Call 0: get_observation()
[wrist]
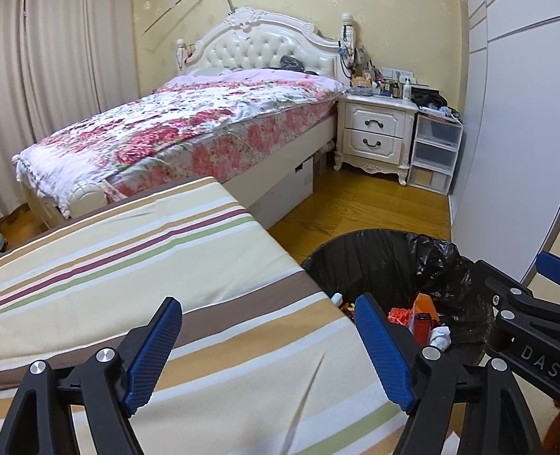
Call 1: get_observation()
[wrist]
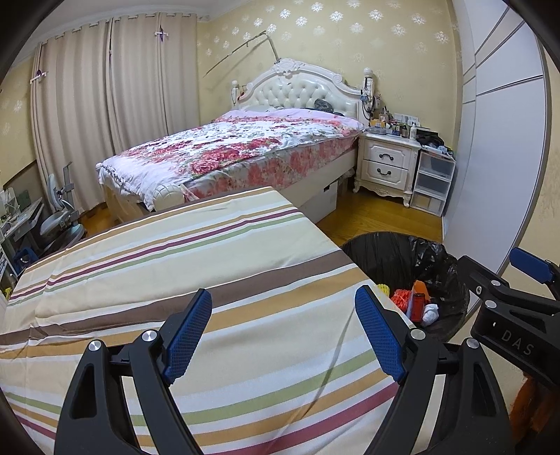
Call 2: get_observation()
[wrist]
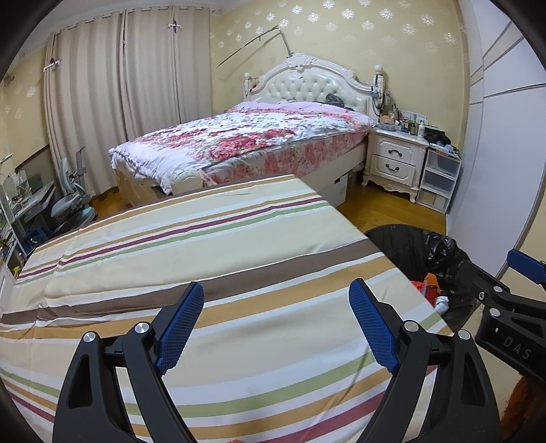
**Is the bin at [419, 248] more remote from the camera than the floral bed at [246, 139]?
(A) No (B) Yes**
(A) No

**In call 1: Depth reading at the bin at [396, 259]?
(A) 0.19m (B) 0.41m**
(B) 0.41m

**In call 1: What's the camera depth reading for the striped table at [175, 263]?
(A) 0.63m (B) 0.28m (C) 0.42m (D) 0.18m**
(B) 0.28m

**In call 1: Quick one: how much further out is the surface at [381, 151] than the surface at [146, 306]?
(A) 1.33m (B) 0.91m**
(A) 1.33m

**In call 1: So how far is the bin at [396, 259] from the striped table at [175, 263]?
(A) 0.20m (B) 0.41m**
(B) 0.41m

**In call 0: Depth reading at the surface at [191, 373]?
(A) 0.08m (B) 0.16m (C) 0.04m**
(B) 0.16m

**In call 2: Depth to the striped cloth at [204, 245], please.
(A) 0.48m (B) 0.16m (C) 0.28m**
(C) 0.28m

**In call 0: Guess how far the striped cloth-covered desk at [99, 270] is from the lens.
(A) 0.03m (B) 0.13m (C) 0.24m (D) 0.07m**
(C) 0.24m

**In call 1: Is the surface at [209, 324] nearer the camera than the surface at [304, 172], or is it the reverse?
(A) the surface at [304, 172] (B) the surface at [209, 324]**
(B) the surface at [209, 324]

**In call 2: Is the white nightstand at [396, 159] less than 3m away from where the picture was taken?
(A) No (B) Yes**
(B) Yes

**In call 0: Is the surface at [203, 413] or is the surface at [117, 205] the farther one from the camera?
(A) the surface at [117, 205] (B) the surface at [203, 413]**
(A) the surface at [117, 205]

